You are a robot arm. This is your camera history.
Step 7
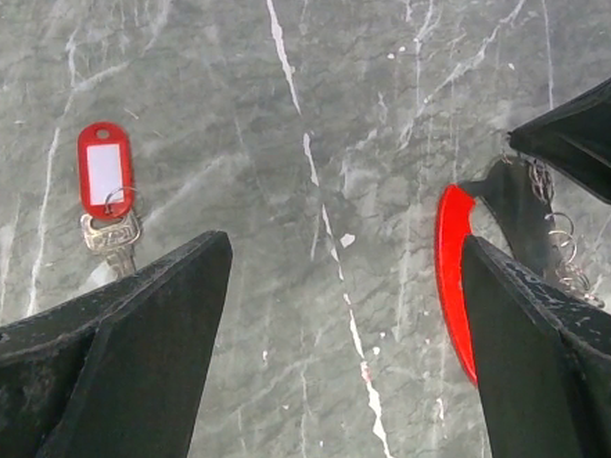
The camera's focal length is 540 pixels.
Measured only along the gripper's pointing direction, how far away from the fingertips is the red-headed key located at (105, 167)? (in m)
The red-headed key located at (105, 167) lies ahead of the gripper tips, along the gripper axis, by 0.085 m.
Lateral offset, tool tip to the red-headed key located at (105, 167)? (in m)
Compared with the fingertips, the red-headed key located at (105, 167) sits off to the side by 0.125 m to the left.
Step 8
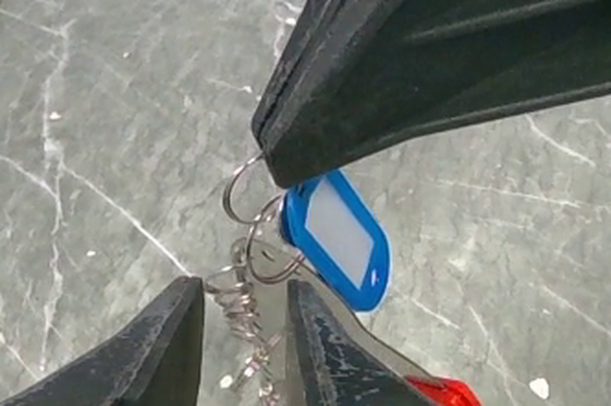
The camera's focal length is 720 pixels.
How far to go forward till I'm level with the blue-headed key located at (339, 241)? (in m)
The blue-headed key located at (339, 241) lies ahead of the gripper tips, along the gripper axis, by 0.020 m.
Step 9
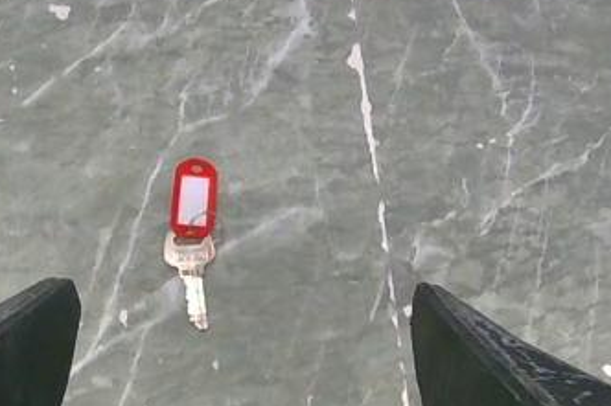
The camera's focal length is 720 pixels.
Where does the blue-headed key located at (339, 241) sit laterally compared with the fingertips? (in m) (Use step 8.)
The left-right offset of the blue-headed key located at (339, 241) with respect to the end effector is 0.014 m to the right.
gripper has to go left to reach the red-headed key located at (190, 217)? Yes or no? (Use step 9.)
Yes
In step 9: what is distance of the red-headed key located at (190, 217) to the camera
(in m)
The picture puts the red-headed key located at (190, 217) at a depth of 0.365 m.
